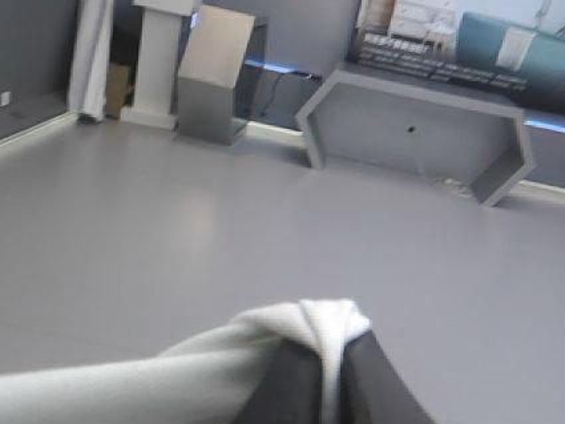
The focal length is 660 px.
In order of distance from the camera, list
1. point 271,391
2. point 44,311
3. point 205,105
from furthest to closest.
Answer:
1. point 205,105
2. point 44,311
3. point 271,391

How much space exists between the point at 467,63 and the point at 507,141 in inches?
15.55

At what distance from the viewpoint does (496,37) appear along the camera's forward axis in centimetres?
284.9

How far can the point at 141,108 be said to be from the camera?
2.789m

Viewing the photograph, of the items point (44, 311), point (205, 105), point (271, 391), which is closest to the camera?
point (271, 391)

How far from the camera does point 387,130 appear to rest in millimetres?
2930

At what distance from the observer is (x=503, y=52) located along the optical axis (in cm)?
287.2

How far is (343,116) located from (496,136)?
0.692m

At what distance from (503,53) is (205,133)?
1.360 metres

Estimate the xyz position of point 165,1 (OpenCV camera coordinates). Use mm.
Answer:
(-465, -839, 2645)

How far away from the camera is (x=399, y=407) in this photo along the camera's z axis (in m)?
0.089

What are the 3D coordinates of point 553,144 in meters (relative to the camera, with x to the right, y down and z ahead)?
(1.277, -0.319, 3.037)

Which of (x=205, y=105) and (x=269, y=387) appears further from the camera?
(x=205, y=105)

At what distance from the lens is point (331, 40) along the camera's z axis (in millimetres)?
2902

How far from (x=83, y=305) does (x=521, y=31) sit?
7.627 ft

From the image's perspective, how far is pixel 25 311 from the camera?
47.45 inches

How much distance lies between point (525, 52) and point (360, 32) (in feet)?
2.419

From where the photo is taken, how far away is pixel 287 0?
9.369ft

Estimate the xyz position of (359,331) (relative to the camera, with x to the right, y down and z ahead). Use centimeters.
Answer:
(1.3, 2.1, 11.5)

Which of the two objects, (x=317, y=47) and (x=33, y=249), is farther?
(x=317, y=47)

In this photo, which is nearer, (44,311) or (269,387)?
(269,387)

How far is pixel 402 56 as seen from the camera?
291.1cm
